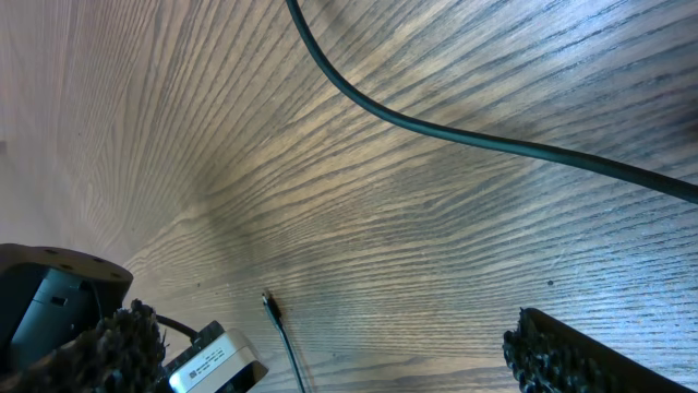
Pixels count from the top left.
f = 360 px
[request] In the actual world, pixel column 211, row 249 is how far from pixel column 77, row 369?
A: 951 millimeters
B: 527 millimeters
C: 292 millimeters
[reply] C: 292 millimeters
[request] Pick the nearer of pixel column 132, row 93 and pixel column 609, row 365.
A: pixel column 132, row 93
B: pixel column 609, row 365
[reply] B: pixel column 609, row 365
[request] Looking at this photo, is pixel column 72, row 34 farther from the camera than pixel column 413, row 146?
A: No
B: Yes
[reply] B: Yes
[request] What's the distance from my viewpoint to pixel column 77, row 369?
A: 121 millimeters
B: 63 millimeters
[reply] B: 63 millimeters
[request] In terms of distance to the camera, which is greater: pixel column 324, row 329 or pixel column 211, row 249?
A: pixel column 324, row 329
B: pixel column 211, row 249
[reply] B: pixel column 211, row 249
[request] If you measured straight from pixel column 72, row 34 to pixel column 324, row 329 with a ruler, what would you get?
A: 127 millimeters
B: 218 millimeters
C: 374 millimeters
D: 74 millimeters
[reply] C: 374 millimeters
